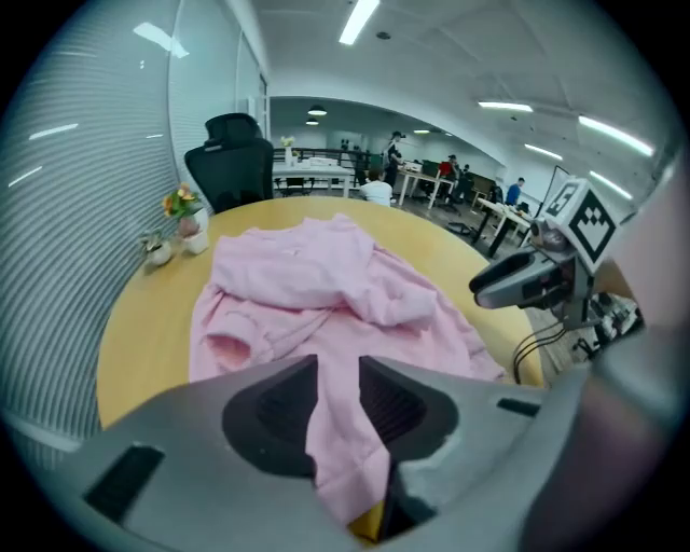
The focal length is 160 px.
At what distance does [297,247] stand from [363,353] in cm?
26.0

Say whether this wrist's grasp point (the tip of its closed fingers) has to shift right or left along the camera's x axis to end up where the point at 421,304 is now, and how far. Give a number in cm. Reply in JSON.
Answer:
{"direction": "right", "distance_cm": 9.5}

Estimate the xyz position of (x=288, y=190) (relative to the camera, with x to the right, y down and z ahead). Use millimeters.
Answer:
(-771, -1237, 2104)

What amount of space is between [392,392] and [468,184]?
5153 mm

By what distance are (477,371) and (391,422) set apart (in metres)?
0.181

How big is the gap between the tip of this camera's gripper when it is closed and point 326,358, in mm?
80

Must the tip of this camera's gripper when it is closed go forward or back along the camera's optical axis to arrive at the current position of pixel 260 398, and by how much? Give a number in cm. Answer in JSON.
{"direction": "back", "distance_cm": 5.4}

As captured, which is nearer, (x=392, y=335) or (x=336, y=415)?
(x=336, y=415)

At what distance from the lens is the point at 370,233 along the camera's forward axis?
1.457ft

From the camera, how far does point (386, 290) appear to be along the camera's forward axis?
265mm

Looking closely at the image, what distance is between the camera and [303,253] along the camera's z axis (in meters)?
0.331

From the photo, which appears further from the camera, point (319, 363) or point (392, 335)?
point (392, 335)

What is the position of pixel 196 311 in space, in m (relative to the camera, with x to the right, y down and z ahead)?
(-0.207, 0.050, 0.183)

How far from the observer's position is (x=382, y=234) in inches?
17.49

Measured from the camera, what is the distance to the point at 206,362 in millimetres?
138

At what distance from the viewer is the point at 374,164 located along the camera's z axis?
349.1 cm

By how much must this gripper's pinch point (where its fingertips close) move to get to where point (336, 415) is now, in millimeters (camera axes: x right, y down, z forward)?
(-13, 77, 14)

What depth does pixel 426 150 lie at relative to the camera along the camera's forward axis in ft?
13.563

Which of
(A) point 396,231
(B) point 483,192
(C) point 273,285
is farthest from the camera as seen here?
(B) point 483,192

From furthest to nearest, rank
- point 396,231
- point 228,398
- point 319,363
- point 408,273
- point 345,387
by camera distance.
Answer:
point 396,231 → point 408,273 → point 319,363 → point 345,387 → point 228,398

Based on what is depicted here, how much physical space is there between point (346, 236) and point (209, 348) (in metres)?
0.339

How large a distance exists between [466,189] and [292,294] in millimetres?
5098

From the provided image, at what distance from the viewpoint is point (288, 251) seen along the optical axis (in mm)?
334

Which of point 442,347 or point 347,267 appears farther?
point 347,267

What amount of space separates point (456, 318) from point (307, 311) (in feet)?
0.731

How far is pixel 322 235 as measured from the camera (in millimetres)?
384

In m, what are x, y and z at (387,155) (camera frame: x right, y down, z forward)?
(1.058, -2.821, 3.203)
